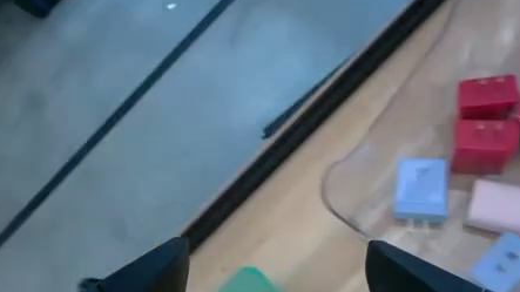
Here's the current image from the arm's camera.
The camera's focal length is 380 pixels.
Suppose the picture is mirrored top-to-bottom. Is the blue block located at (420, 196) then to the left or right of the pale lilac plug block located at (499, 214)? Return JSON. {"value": "left"}
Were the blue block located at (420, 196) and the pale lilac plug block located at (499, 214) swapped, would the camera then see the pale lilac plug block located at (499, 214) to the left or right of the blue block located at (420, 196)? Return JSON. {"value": "left"}
